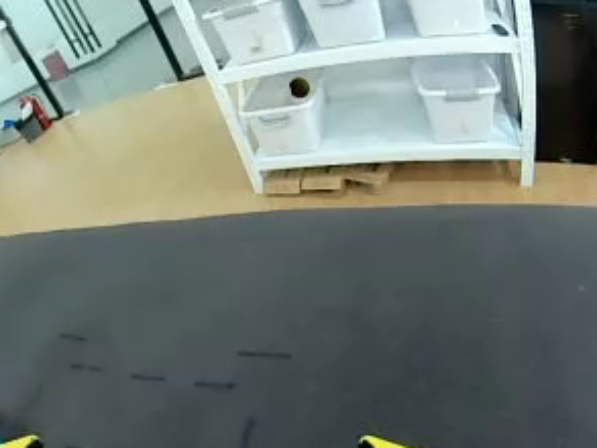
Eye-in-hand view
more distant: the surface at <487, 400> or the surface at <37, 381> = surface at <37, 381>
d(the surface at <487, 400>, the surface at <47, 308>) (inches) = 18.8
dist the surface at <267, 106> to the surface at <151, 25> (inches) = 90.6
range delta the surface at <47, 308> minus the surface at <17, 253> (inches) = -5.1
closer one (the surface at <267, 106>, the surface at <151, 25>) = surface at <267, 106>
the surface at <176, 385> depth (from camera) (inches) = 12.8
